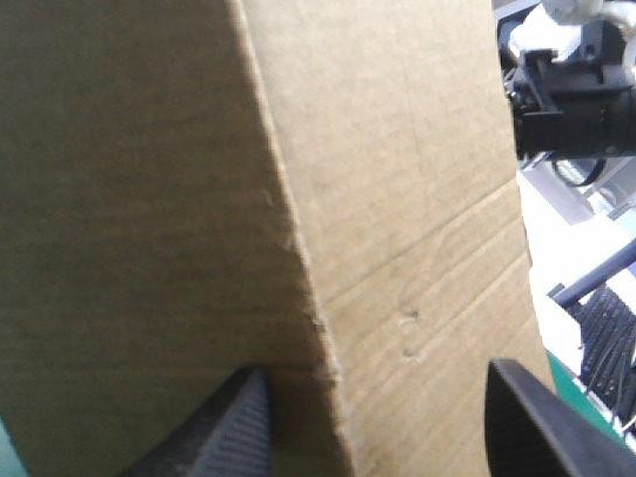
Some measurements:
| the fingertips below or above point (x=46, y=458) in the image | Above |
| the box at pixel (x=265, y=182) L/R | Left |
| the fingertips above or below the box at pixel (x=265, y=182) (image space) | Below |
